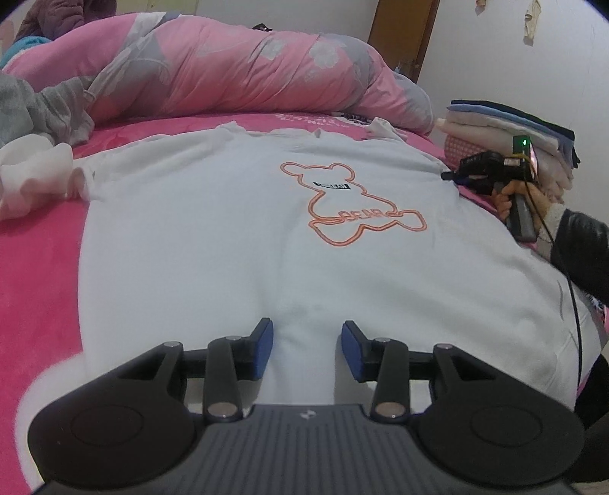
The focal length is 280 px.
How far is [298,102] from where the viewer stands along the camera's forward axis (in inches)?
26.18

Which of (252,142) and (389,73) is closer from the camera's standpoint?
(252,142)

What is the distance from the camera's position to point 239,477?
40 mm

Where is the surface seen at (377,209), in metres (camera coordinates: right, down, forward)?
(0.073, -0.054, 0.290)

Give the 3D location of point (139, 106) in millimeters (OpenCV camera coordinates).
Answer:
(-344, -317, 447)

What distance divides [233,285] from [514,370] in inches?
7.88

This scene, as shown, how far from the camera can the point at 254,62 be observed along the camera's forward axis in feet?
1.723

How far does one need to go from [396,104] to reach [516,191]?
67.0 cm

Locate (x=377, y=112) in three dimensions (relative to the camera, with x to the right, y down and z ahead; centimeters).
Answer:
(23.8, -50.3, 85.6)

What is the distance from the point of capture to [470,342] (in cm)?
16.4

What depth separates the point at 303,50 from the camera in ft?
1.942

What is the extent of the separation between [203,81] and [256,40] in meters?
0.180

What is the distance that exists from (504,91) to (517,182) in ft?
4.704

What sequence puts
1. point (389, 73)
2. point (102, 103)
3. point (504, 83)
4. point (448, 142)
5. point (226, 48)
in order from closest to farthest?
point (102, 103) → point (226, 48) → point (448, 142) → point (389, 73) → point (504, 83)

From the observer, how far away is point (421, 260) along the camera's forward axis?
232mm

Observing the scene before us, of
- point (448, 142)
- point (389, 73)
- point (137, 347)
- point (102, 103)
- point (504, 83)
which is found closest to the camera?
point (137, 347)

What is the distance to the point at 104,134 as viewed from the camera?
39.2 centimetres

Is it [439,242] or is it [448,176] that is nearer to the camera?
[439,242]

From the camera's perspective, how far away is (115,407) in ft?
0.171

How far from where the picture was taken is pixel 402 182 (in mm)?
375

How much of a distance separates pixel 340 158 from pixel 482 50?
5.740 feet

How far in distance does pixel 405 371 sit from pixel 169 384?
0.071 meters

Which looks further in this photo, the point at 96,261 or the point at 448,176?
the point at 448,176
